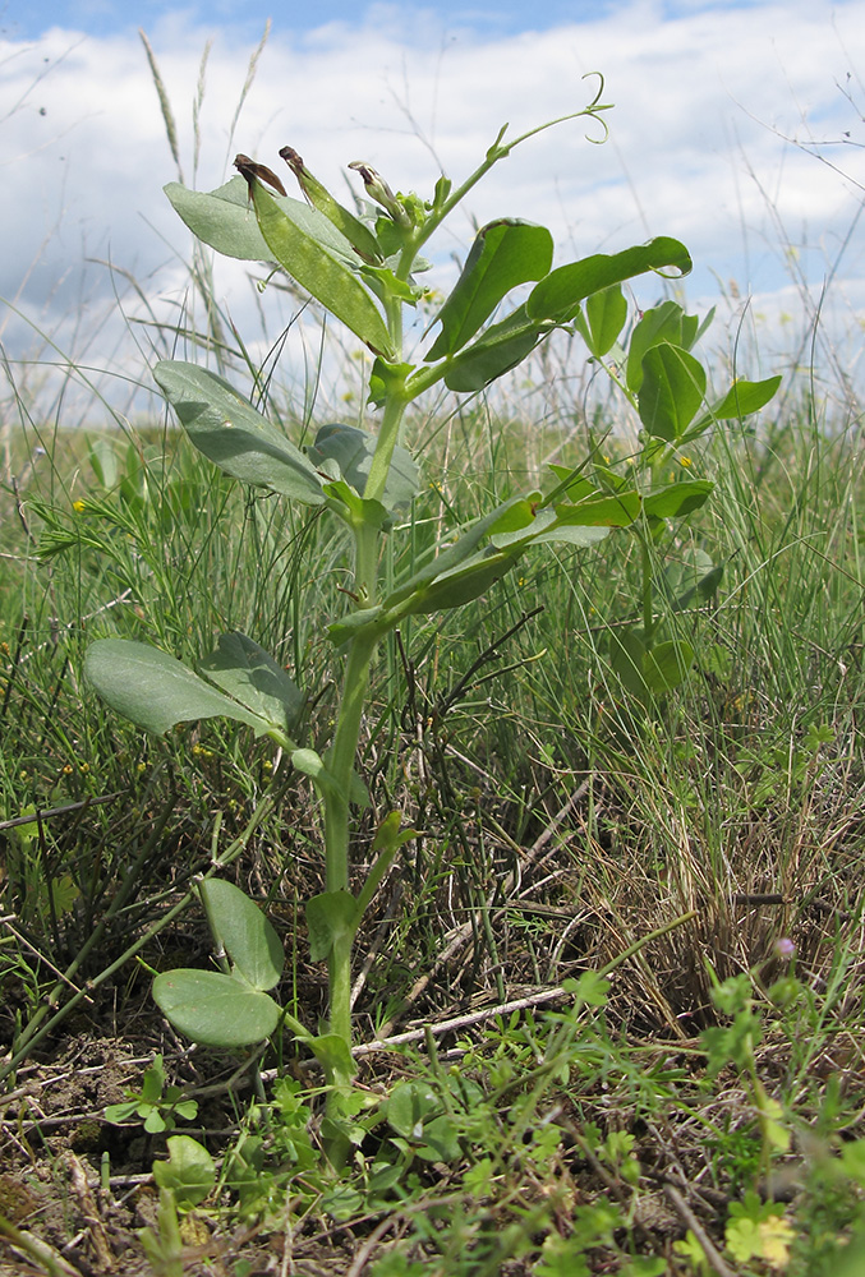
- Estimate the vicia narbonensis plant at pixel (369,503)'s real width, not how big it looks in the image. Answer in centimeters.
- 15.7 centimeters wide.
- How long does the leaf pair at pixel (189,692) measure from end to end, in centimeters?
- Looks like 6.7 centimeters.
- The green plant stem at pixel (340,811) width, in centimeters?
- 0.7 centimeters
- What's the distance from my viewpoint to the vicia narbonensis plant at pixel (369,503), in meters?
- About 0.423 meters from the camera.
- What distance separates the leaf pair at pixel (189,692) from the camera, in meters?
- Looks like 0.416 meters.
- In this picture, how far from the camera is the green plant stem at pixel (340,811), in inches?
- 16.9 inches, roughly.
